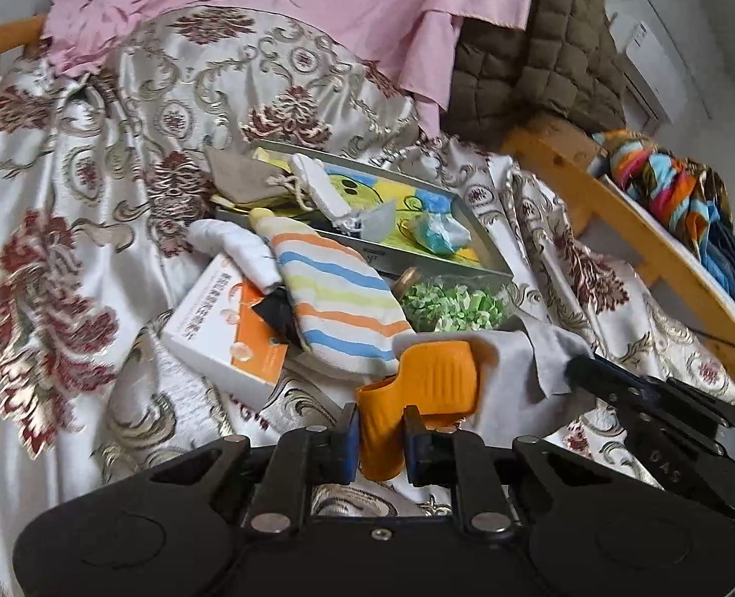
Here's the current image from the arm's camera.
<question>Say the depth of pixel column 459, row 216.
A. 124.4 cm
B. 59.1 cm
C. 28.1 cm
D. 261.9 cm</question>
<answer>B. 59.1 cm</answer>
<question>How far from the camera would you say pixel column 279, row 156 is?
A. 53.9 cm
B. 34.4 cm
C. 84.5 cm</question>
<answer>A. 53.9 cm</answer>
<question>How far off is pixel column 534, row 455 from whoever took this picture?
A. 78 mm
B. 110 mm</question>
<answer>A. 78 mm</answer>
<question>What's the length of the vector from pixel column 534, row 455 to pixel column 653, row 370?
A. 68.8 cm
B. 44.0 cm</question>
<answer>B. 44.0 cm</answer>
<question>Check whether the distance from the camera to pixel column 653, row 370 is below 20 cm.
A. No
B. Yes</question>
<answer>A. No</answer>
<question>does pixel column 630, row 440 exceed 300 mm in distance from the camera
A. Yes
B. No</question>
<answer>B. No</answer>
